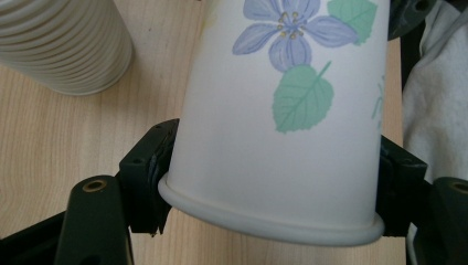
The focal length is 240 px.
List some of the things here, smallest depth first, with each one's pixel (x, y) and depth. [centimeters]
white ribbed cup: [68, 46]; 11.7 cm
gray cloth: [435, 94]; 19.8 cm

